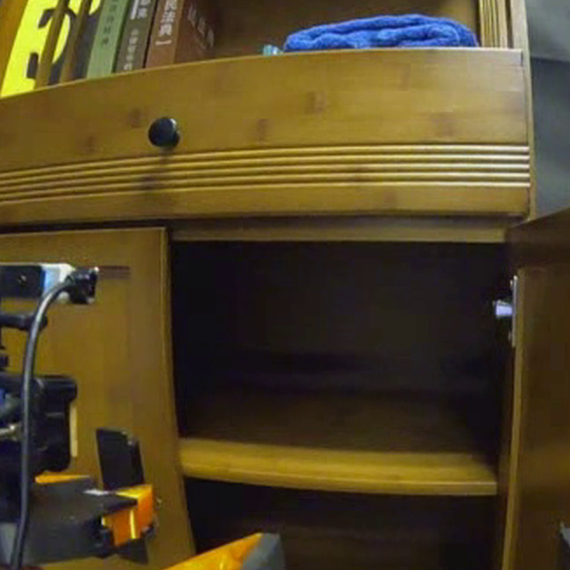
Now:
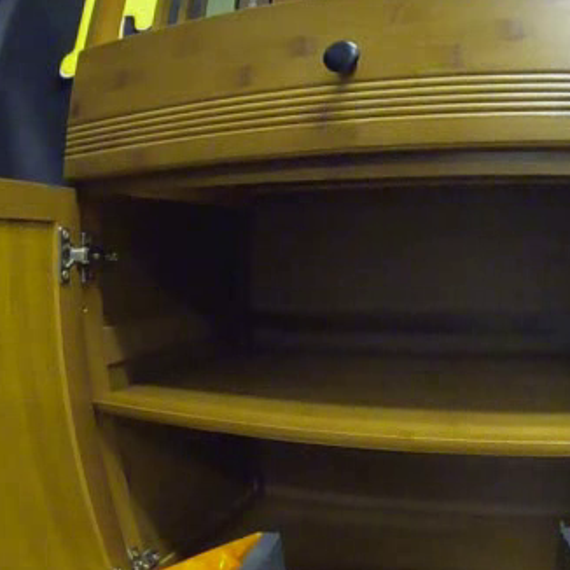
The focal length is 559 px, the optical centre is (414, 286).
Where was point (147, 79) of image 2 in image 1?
[15, 141]
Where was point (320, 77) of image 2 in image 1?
[148, 149]
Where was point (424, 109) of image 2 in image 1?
[232, 180]
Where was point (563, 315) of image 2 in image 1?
[413, 353]
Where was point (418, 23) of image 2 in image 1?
[234, 97]
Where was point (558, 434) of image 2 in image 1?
[358, 470]
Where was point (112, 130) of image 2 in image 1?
out of view
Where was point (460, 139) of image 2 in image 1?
[259, 208]
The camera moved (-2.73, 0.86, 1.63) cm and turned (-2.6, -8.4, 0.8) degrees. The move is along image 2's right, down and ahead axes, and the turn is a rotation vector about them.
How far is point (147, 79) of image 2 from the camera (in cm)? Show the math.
Same point in image 1: (15, 141)
Lens distortion: too large to triangulate
Estimated depth ≈ 12.0 cm
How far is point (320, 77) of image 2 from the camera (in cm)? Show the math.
Same point in image 1: (148, 149)
Lens distortion: too large to triangulate
Estimated depth ≈ 11.5 cm
